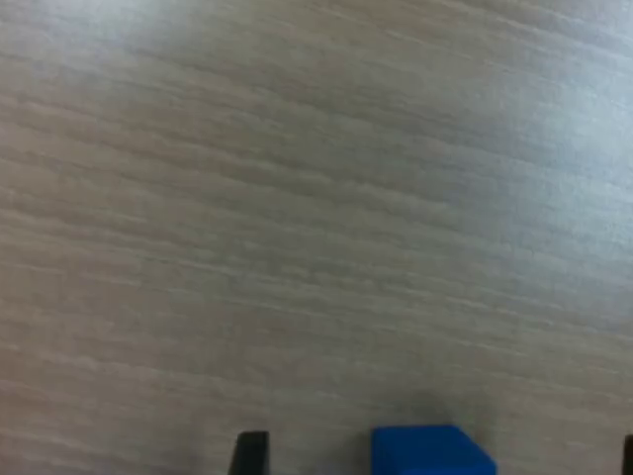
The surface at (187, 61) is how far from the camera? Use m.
0.157
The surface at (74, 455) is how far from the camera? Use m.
0.160
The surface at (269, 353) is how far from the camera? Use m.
0.166
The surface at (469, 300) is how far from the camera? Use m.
0.173
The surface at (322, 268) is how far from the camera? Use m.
0.166
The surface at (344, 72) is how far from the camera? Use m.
0.163
